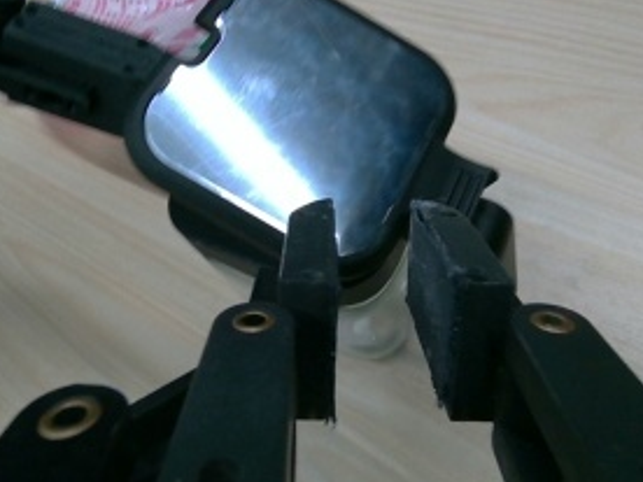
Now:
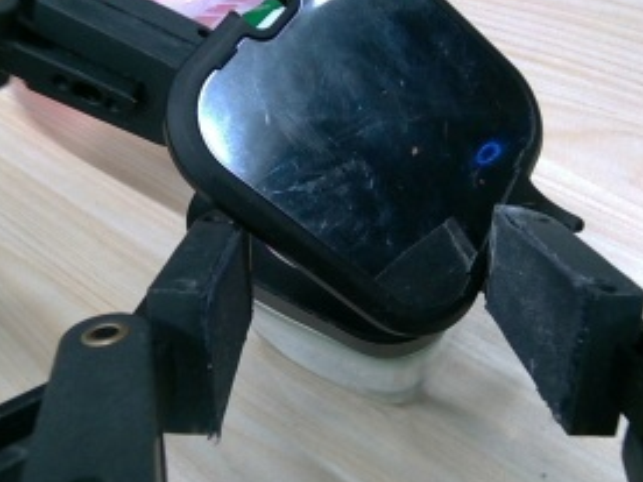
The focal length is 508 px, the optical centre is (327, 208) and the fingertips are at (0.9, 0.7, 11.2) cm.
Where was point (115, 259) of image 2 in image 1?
[129, 251]
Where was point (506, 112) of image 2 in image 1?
[416, 90]
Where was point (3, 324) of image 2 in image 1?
[40, 315]
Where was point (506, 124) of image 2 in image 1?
[417, 99]
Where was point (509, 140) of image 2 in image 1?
[419, 112]
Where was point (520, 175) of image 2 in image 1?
[433, 142]
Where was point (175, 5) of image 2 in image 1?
[165, 21]
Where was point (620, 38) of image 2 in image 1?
[588, 7]
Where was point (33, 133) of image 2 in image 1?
[56, 148]
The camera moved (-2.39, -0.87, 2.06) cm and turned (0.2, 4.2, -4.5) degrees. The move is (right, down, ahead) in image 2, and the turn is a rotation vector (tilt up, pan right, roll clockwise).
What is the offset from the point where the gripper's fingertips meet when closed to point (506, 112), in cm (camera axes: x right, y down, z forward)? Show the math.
Same point in image 1: (416, 90)
Lens distortion: small
Without the rotation = (416, 90) rotated by (-0.2, -4.2, 4.5) degrees = (387, 99)
Shift in x = 387 - 506 = -119 px
Pixels from centre = 387 - 327 = 60 px
Depth = (focal length * move right - pixels from centre * move ahead) / shift = (508 * (-2.39) - 60 * 2.06) / (-119) = (-1214.12 - 123.6) / (-119) = -1337.72 / (-119) = 11.2 cm
Right of the camera = (x - centre x) * depth / focal length = (506 - 327) * 11.2 / 508 = 3.9 cm
Down from the camera = (y - centre y) * depth / focal length = (112 - 208) * 11.2 / 508 = -2.1 cm
From the fingertips = (right, down, depth) - fingertips = (3.9, -2.1, 11.2) - (0.9, 0.7, 11.2) = (3.0, -2.8, 0.0) cm
Between the fingers? no
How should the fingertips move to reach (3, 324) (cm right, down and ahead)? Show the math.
Same point in image 1: (40, 315)
Lens distortion: small
Without the rotation = (40, 315) rotated by (-0.2, -4.2, 4.5) degrees = (-20, 296)
Shift in y = 296 - 324 = -28 px
Pixels from centre = 296 - 208 = 88 px
Depth = (focal length * move down - pixels from centre * move ahead) / shift = (508 * (-0.87) - 88 * 2.06) / (-28) = (-441.96 - 181.28) / (-28) = -623.24 / (-28) = 22.3 cm
Right of the camera = (x - centre x) * depth / focal length = (3 - 327) * 22.3 / 508 = -14.2 cm
Down from the camera = (y - centre y) * depth / focal length = (324 - 208) * 22.3 / 508 = 5.1 cm
From the fingertips = (right, down, depth) - fingertips = (-14.2, 5.1, 22.3) - (0.9, 0.7, 11.2) = (-15.1, 4.4, 11.1) cm
Between the fingers? no
